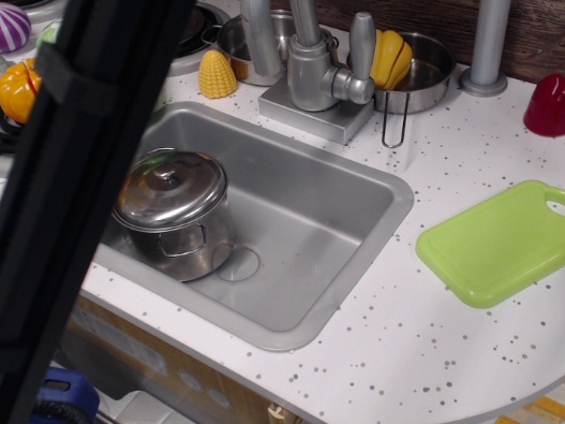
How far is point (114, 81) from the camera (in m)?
0.153
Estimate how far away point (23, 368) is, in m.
0.181
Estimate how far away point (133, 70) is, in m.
0.155
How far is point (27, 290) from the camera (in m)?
0.168
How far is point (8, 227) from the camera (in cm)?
16.7
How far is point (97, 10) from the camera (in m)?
0.148
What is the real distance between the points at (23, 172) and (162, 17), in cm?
5.3
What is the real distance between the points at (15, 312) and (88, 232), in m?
0.028
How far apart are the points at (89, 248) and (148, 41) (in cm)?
5.8
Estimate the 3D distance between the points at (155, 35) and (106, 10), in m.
0.013
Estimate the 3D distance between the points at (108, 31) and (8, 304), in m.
0.075
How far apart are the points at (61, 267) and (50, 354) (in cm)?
3.1
